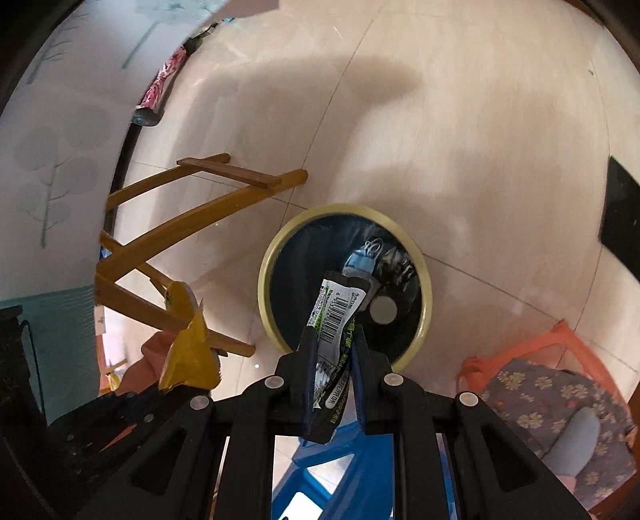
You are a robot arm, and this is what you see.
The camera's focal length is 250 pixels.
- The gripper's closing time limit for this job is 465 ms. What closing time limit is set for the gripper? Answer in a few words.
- 465 ms
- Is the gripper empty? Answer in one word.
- No
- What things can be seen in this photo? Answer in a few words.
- Packet, round bin, wooden furniture, yellow wrapper, blue plastic item, orange chair with floral cushion
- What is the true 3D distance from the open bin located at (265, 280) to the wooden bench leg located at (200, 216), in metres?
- approximately 0.184 m
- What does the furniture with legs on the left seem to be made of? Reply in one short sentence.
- It seems to be made of wood.
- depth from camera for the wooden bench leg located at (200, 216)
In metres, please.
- approximately 0.407 m
